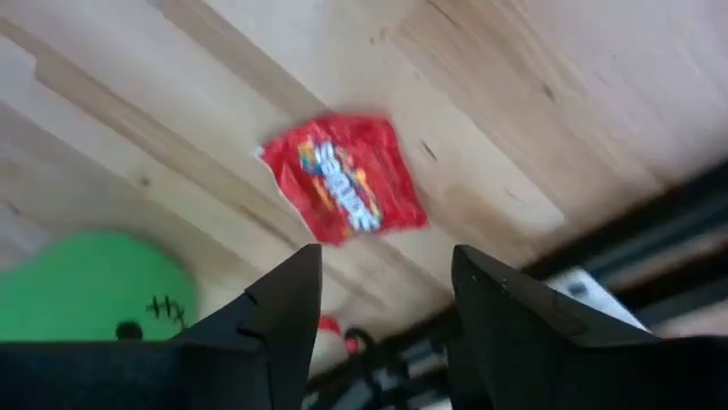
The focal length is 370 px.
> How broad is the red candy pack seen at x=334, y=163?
0.069 meters.
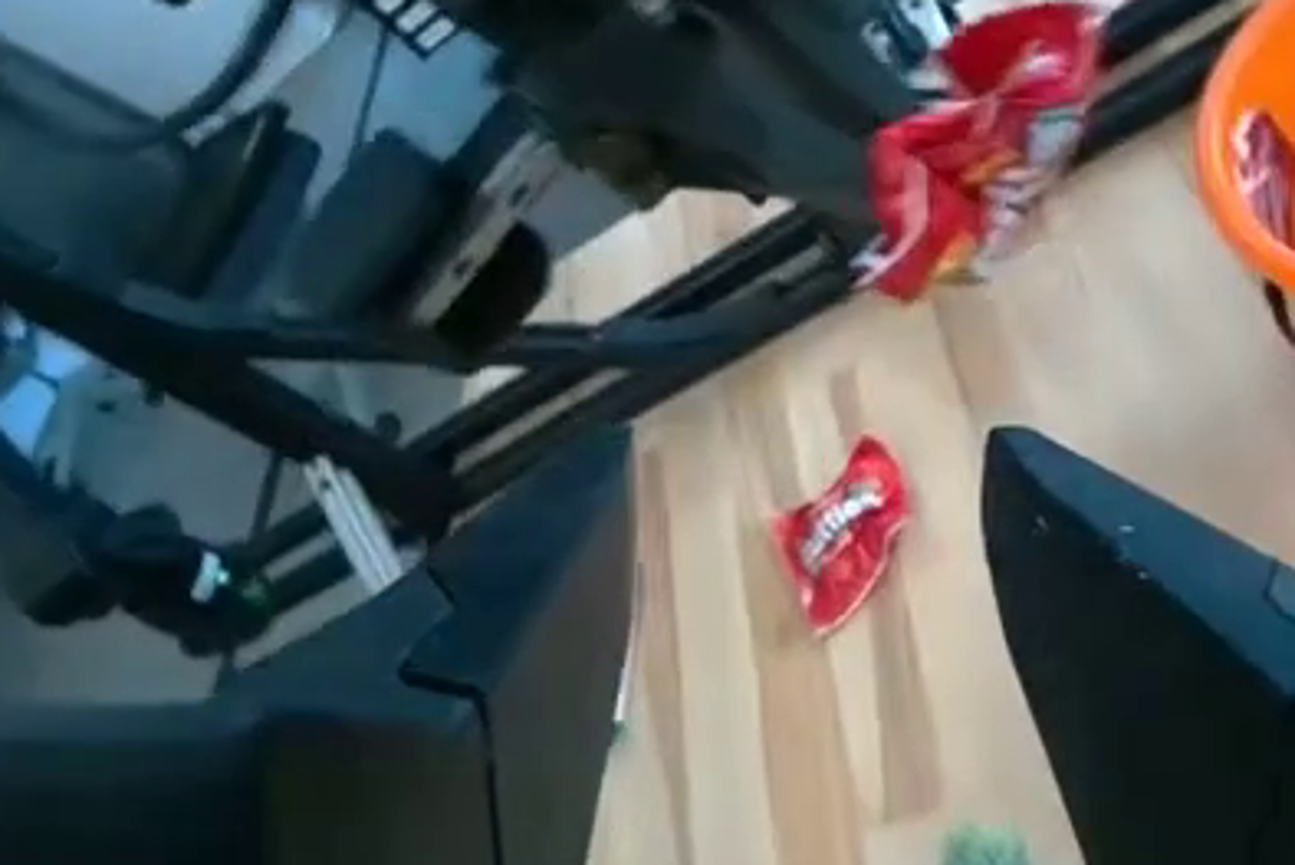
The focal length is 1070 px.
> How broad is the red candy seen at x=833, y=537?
0.047 meters.
